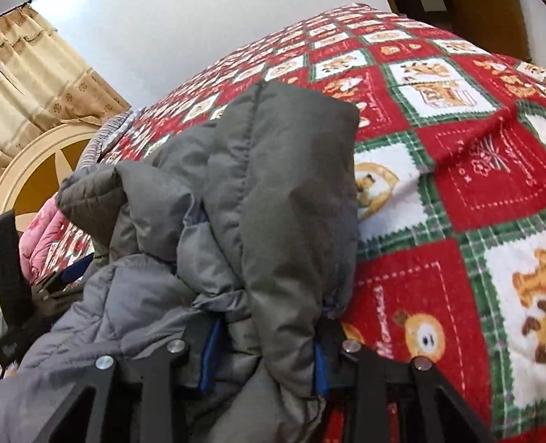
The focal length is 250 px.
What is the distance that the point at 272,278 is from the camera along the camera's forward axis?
82 millimetres

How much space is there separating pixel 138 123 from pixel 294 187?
149.5 centimetres

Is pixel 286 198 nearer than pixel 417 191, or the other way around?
pixel 286 198

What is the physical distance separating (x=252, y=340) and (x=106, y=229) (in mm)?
114

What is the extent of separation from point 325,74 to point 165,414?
1.159ft

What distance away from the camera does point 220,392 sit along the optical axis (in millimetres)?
78

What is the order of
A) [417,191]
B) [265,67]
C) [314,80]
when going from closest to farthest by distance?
[417,191], [314,80], [265,67]

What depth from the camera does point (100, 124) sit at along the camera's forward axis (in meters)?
1.525

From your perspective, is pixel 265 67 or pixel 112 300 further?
pixel 265 67

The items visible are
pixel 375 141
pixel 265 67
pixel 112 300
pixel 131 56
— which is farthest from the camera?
pixel 131 56

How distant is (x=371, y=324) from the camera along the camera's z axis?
0.093 meters

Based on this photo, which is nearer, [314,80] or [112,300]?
[112,300]

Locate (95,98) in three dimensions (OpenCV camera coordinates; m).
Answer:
(-1.477, -1.085, 1.473)

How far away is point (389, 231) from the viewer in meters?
0.115

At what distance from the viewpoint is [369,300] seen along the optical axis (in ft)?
0.329

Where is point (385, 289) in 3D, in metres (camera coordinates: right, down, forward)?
(0.051, 0.030, 0.100)

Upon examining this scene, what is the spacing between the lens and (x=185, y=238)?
102 mm

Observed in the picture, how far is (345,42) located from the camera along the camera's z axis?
1.128 ft

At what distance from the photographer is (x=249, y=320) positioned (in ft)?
0.308

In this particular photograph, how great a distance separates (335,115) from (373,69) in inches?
8.32

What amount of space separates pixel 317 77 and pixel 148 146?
409mm

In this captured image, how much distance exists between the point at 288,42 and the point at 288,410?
30.32 inches

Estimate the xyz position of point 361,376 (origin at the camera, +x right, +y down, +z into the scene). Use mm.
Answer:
(27, 45, 58)
